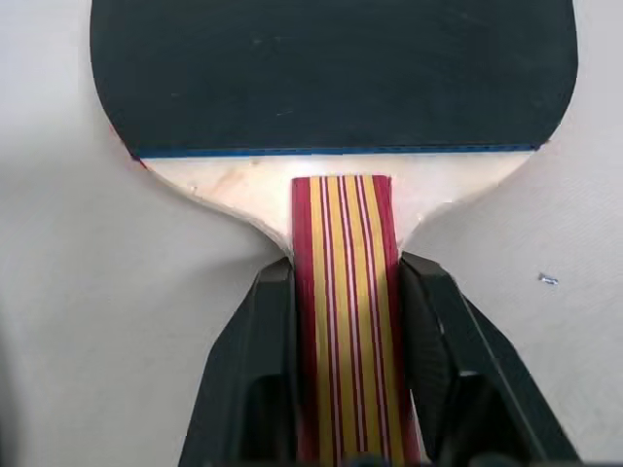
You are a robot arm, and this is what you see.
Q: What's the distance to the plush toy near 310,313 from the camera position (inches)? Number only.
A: Not found.
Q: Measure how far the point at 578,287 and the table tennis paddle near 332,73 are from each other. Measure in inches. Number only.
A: 3.8
